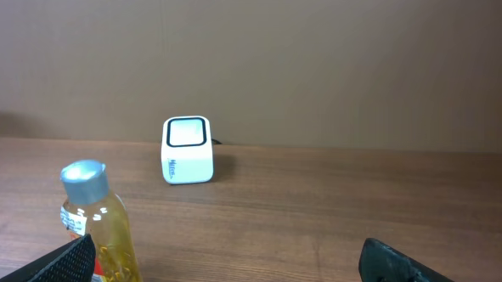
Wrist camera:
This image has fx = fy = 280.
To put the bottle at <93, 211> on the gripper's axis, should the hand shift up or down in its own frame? down
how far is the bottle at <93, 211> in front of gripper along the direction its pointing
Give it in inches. 3.8 in
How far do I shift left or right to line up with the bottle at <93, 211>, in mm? left: 102 mm
